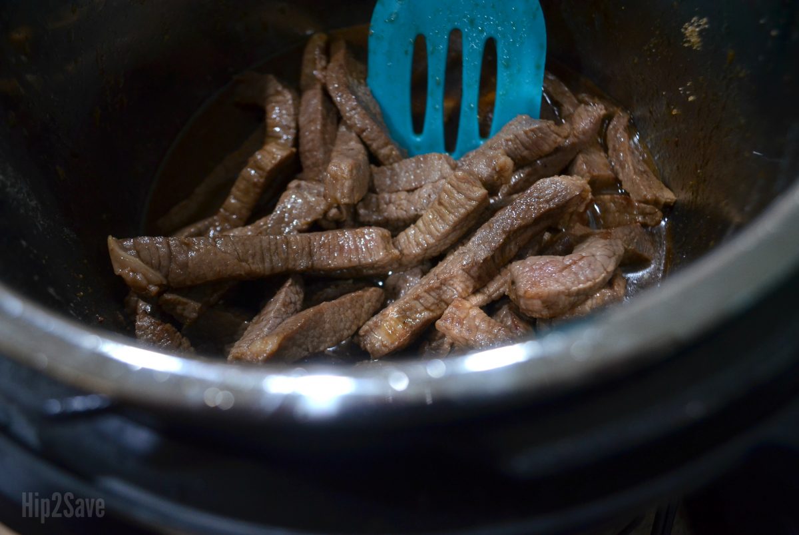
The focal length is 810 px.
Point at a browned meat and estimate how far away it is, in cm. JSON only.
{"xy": [249, 256], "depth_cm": 24.4}
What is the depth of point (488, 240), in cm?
24.7
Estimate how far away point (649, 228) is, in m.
0.27
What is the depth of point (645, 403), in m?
0.15
